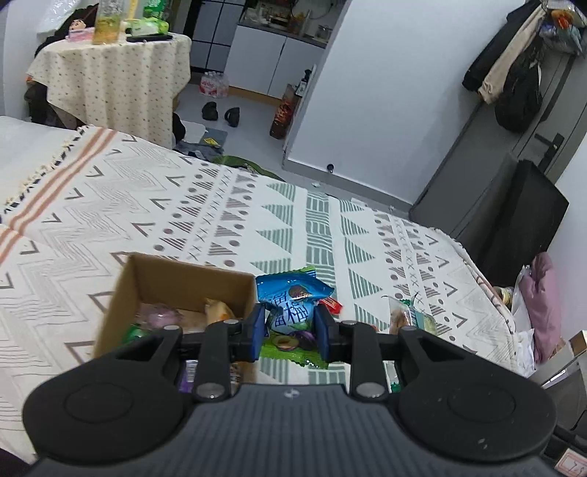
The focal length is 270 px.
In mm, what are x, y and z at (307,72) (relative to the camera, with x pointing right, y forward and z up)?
(103, 1450, 1069)

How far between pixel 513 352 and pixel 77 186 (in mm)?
998

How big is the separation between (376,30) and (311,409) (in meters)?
1.50

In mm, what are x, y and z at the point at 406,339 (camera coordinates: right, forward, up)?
(41, 87, -34)

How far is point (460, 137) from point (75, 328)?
183.5cm

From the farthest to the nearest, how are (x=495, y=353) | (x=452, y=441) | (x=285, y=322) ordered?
1. (x=495, y=353)
2. (x=285, y=322)
3. (x=452, y=441)

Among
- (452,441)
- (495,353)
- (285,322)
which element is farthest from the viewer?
(495,353)

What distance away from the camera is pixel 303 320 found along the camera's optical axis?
0.13 metres

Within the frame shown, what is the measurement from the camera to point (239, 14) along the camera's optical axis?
206.0 centimetres

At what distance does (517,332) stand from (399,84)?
1.28 meters

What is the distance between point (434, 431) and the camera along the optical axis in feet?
0.14

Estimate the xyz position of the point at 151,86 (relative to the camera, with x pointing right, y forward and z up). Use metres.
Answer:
(-0.433, 0.665, 0.494)

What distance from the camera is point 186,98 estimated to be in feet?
6.46

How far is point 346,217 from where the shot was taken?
2.031ft

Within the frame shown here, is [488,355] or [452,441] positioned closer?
[452,441]

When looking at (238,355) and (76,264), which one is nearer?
(238,355)

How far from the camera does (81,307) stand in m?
0.28

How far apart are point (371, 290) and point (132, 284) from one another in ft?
1.29

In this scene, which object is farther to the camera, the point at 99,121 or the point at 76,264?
the point at 99,121

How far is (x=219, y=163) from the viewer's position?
4.638ft

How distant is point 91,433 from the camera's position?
0.117 feet

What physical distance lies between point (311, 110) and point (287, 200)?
97.7cm

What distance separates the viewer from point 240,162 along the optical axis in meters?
1.49
